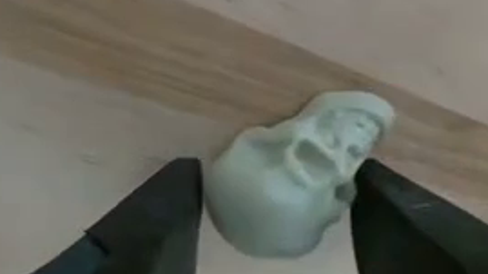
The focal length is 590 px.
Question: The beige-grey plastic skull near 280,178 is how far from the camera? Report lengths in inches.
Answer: Along the camera's viewing axis, the beige-grey plastic skull near 280,178 is 4 in out.

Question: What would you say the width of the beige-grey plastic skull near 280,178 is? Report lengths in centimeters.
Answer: Side to side, the width of the beige-grey plastic skull near 280,178 is about 2 cm.

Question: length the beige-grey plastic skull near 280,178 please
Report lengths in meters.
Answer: Taking its longest dimension, the beige-grey plastic skull near 280,178 measures about 0.03 m.

